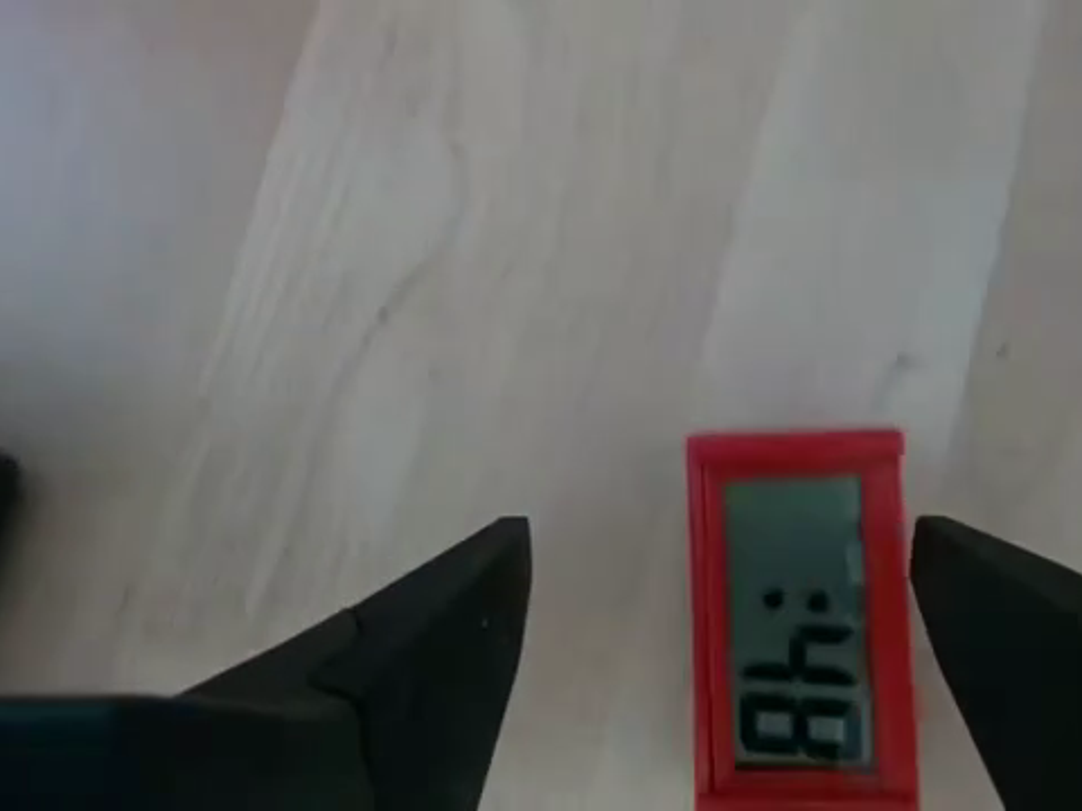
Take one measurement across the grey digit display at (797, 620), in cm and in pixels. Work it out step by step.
Physical size: about 3.4 cm
Edges: (693, 623), (907, 618)
Size in pixels = sqrt((907 - 693)^2 + (623 - 618)^2) = 214 px
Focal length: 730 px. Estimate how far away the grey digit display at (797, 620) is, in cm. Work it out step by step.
Depth = focal length * physical size / size in pixels = 730 * 3.4 / 214 = 11.6 cm
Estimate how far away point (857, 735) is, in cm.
11.4
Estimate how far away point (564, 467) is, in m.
0.134
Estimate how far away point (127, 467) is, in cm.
14.2
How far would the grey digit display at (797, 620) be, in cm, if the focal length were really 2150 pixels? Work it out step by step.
Depth = focal length * physical size / size in pixels = 2150 * 3.4 / 214 = 34.2 cm
